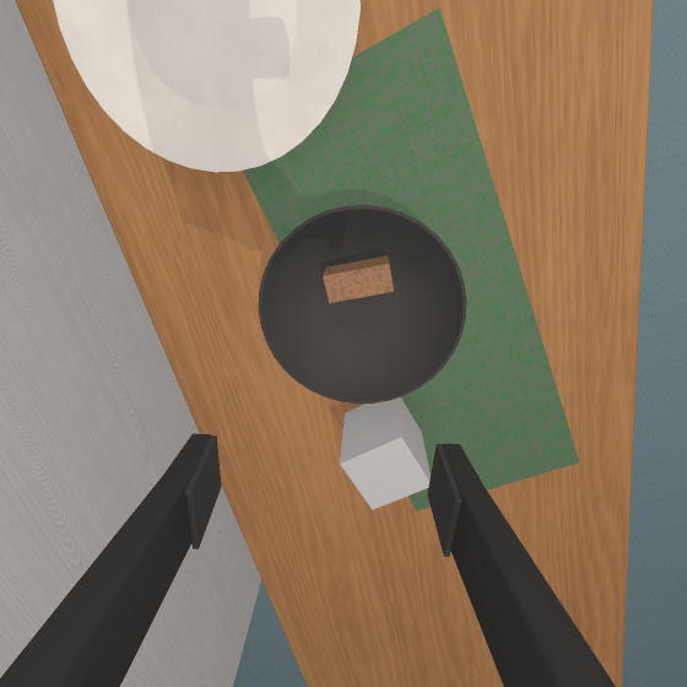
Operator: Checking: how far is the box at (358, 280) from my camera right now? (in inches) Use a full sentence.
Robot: The box at (358, 280) appears at a camera distance of 14.8 inches.
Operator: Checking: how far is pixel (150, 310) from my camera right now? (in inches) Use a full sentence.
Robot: Pixel (150, 310) appears at a camera distance of 17.7 inches.
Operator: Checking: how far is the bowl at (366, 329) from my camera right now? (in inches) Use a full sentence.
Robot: The bowl at (366, 329) appears at a camera distance of 17.3 inches.
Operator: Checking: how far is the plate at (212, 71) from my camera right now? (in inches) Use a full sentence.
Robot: The plate at (212, 71) appears at a camera distance of 14.0 inches.
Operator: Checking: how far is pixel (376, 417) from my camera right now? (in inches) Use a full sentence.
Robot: Pixel (376, 417) appears at a camera distance of 17.2 inches.
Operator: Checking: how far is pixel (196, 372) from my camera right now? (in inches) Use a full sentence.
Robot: Pixel (196, 372) appears at a camera distance of 18.8 inches.
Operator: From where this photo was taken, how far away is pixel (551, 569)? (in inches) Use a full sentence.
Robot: The scene depth at pixel (551, 569) is 22.2 inches.
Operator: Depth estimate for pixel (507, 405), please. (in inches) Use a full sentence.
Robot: Pixel (507, 405) lies at roughly 18.5 inches from the camera.
